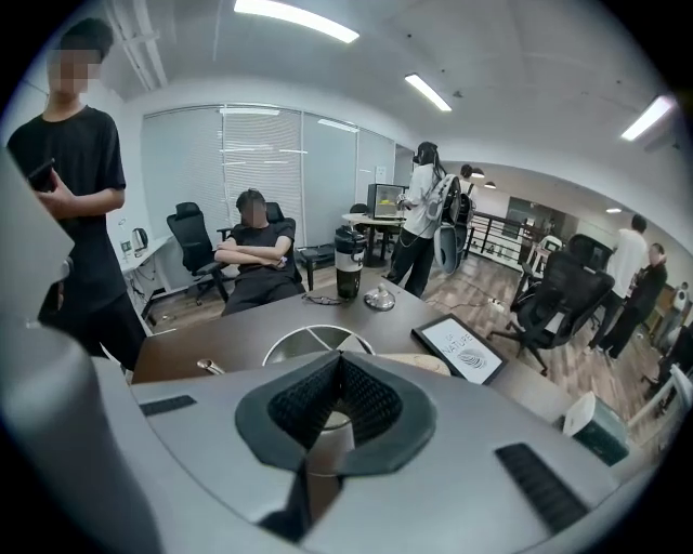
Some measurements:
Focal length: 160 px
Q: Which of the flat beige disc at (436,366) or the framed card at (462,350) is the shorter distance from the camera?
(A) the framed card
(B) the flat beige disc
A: (B)
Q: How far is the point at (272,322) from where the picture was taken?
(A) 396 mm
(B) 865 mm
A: (A)
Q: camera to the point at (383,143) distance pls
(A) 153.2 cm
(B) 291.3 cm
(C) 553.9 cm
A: (B)
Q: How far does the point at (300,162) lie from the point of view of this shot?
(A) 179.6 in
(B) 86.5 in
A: (B)
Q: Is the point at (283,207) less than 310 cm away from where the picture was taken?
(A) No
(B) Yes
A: (B)
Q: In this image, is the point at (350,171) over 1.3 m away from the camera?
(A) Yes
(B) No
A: (A)
